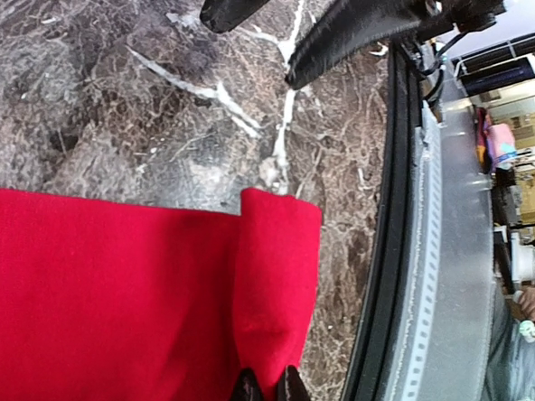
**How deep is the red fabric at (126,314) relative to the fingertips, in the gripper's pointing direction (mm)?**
That'd be 7mm.

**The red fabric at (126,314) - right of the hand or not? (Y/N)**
N

